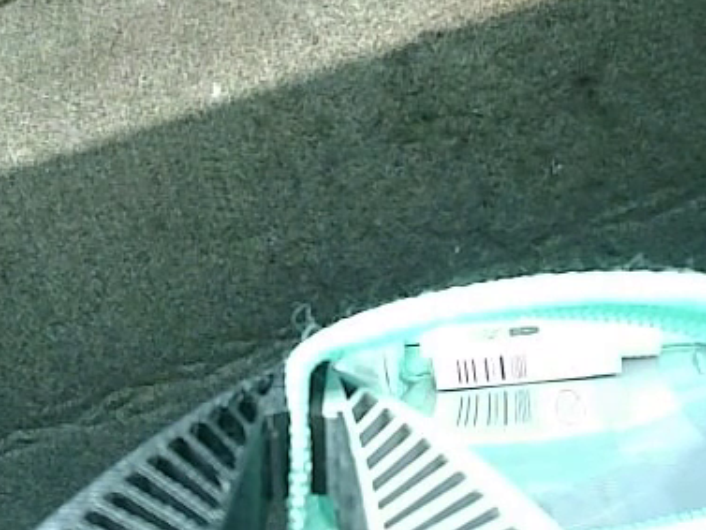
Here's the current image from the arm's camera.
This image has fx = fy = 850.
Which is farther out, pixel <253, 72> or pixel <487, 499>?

Pixel <253, 72>.

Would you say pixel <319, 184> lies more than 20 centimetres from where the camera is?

Yes.

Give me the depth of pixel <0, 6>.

About 27.5 centimetres.

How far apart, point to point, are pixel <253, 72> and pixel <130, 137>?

About 4.5 centimetres.

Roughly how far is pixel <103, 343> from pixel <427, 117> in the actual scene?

About 12.9 centimetres.

